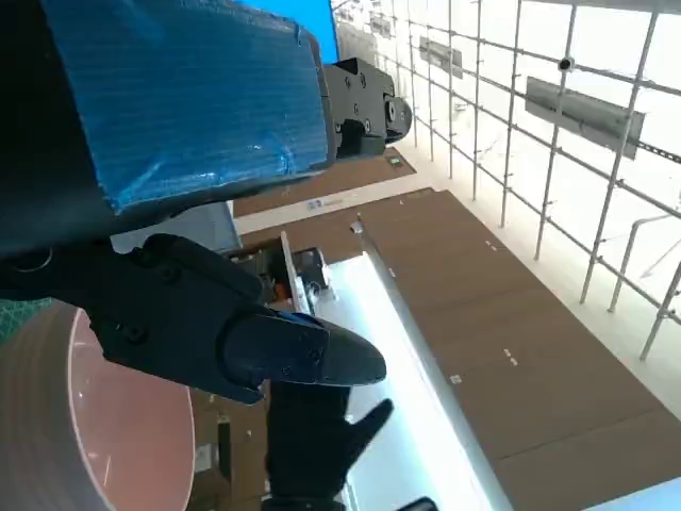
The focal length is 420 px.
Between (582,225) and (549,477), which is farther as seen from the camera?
(582,225)

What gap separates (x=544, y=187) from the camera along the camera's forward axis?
150.36 inches

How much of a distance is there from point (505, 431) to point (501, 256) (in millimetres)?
1568

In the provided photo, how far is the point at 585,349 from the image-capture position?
2.734 metres

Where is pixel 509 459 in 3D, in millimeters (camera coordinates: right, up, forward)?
(929, -1099, 2261)

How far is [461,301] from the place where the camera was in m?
3.148

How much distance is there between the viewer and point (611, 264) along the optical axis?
327.7cm

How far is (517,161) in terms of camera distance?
4084 millimetres

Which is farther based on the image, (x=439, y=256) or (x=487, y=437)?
(x=439, y=256)

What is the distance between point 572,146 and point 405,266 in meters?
1.710

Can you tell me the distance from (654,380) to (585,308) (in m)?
0.647

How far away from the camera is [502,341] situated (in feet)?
9.321

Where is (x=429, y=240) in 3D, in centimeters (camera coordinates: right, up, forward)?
(80.7, 16.2, 374.1)

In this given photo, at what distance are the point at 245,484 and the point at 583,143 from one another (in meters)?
3.441

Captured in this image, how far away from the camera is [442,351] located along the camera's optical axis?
2828 mm

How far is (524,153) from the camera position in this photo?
3.994 metres

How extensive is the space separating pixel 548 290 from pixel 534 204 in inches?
43.90

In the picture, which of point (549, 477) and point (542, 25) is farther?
point (542, 25)

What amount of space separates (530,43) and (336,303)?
9.375 feet

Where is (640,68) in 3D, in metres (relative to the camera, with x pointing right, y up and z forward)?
(2.029, 1.278, 2.788)

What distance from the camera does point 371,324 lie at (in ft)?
10.807
